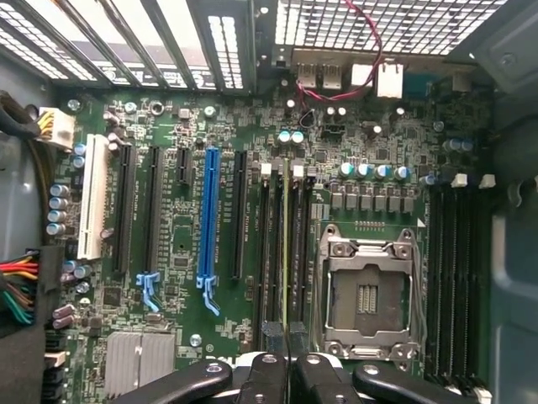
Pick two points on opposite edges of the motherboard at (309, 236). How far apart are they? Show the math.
True span ≈ 27.6 cm
Edge pixels: (66, 248), (443, 230)
Span in the image = √((443 - 66)² + (248 - 230)²) = 377 px
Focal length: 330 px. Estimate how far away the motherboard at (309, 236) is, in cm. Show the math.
Distance = focal length · true span / span in the image = 330 · 27.6 / 377 = 24.2 cm
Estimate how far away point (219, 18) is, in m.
0.152
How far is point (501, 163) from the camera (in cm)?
23.9
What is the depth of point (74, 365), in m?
0.234
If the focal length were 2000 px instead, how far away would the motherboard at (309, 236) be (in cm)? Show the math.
Distance = focal length · true span / span in the image = 2000 · 27.6 / 377 = 146.4 cm
